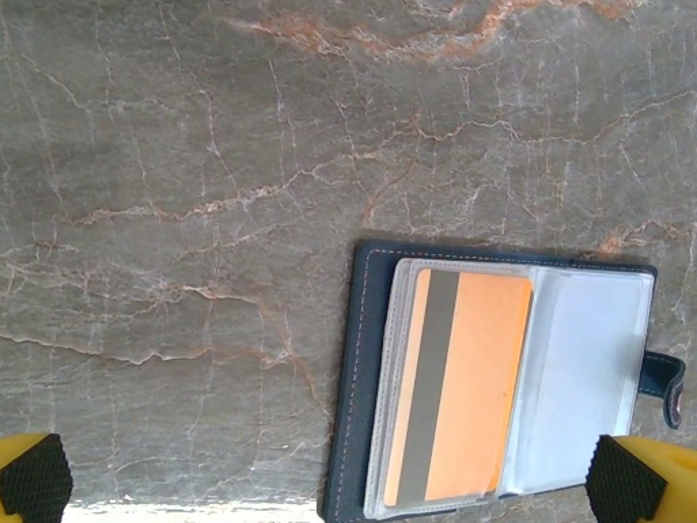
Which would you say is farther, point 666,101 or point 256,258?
point 666,101

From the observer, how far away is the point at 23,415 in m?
0.140

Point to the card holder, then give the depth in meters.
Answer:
(355, 385), 0.184 meters

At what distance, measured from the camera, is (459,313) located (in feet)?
0.637

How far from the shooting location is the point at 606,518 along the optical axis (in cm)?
9.1

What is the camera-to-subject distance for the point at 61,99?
13.5 cm

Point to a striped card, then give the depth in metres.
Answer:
(470, 390), 0.202 metres

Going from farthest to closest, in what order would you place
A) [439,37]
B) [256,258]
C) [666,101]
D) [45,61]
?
[666,101]
[439,37]
[256,258]
[45,61]

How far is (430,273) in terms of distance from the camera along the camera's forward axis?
186 mm

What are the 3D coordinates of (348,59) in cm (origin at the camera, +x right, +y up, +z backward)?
(0.0, 6.5, -17.1)

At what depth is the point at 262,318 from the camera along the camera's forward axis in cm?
16.9

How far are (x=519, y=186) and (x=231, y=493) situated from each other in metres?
0.154

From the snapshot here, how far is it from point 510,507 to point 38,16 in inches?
9.81

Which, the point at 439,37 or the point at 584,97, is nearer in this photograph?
the point at 439,37

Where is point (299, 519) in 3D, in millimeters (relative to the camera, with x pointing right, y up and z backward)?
(-17, -91, -186)

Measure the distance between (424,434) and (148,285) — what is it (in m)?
0.110

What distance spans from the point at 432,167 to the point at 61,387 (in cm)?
13.8

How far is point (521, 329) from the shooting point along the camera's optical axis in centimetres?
21.0

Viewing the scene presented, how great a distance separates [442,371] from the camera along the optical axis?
19.4 centimetres
